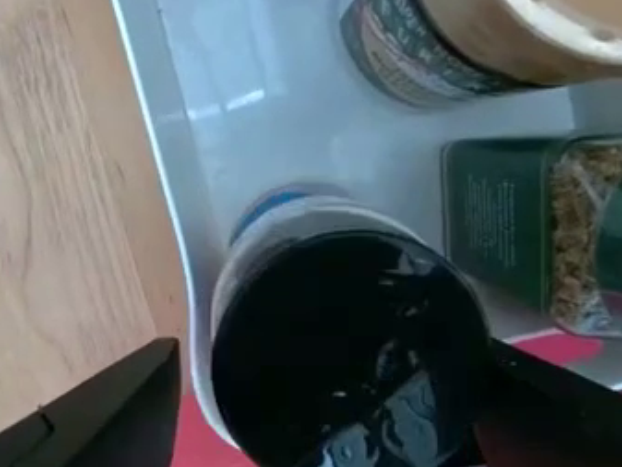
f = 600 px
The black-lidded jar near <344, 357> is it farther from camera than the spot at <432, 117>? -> No
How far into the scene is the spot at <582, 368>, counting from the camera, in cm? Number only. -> 13.9
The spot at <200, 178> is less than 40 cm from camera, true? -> Yes
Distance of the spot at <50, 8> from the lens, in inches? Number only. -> 7.4
